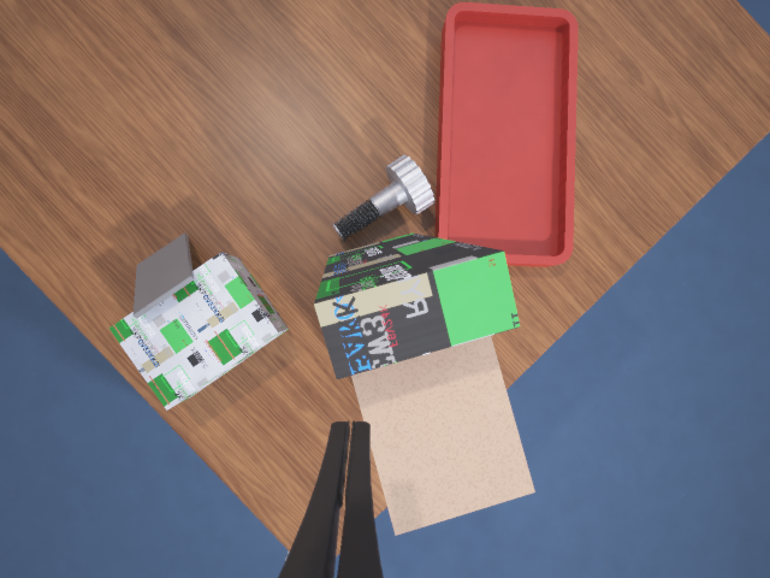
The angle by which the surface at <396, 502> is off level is 0 degrees.
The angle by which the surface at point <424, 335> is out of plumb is 79 degrees.
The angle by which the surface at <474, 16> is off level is 84 degrees.
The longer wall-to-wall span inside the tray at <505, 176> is 21.1cm.
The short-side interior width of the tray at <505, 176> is 10.2cm.
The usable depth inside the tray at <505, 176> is 1.4cm.
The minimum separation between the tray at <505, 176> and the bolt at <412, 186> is 0.5cm.
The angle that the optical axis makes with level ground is 87 degrees.
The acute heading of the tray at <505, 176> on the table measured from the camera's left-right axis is 88 degrees.
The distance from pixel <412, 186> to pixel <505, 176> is 9.9cm.
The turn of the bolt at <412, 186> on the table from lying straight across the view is 34 degrees.
